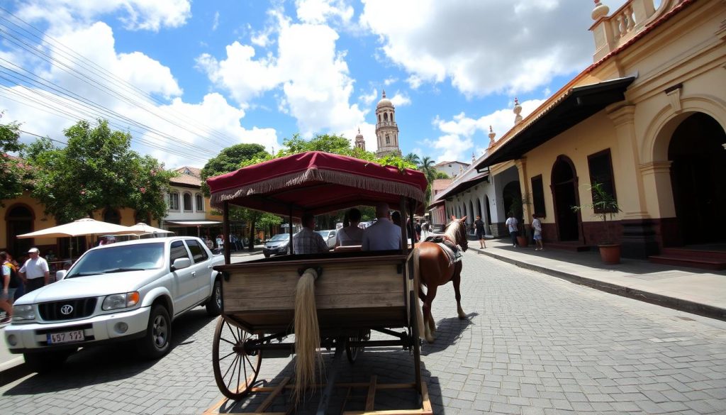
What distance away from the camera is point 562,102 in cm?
899

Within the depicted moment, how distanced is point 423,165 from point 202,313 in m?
68.1

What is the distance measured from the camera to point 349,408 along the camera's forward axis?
304 centimetres

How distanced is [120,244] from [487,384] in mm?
5873

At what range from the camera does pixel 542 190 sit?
14758 millimetres

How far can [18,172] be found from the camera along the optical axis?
13586 mm

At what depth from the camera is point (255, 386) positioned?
3.67m

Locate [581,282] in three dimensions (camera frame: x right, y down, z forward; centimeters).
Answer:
(490, 169, 781)

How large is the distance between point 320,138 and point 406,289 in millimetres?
30775

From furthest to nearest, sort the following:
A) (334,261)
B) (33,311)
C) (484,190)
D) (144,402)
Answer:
1. (484,190)
2. (33,311)
3. (144,402)
4. (334,261)

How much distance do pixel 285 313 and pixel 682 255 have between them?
9.49m

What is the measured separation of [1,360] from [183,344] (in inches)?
88.8

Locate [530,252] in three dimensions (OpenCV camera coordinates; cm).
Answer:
(660, 176, 1367)

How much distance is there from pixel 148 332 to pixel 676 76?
1114 centimetres

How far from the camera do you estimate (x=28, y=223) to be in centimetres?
1812

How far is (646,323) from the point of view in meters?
4.76

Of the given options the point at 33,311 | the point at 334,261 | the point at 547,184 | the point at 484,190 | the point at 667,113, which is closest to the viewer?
the point at 334,261

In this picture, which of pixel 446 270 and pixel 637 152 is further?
pixel 637 152

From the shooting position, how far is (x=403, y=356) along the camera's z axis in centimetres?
427

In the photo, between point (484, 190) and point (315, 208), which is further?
point (484, 190)

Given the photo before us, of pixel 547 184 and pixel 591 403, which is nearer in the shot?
pixel 591 403

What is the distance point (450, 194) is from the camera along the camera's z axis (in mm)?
30156

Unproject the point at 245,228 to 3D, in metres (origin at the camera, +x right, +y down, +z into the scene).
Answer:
(-13.17, 2.39, 38.97)
